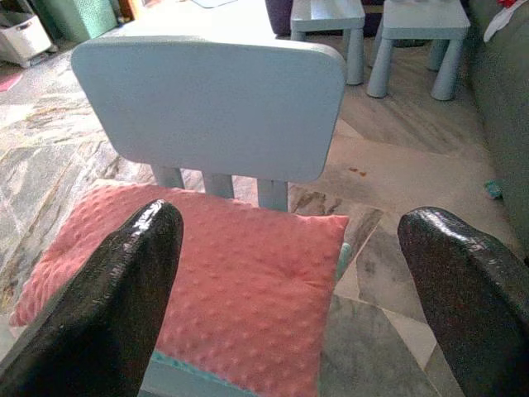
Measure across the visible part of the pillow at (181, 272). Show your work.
True size ≈ 21.4 cm
Opposite edges: (165, 353), (197, 193)
Size in the image = √((197 − 165)² + (353 − 193)²) = 163 px
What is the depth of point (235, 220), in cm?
44.9
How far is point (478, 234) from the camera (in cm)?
7.7
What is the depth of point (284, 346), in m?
0.357
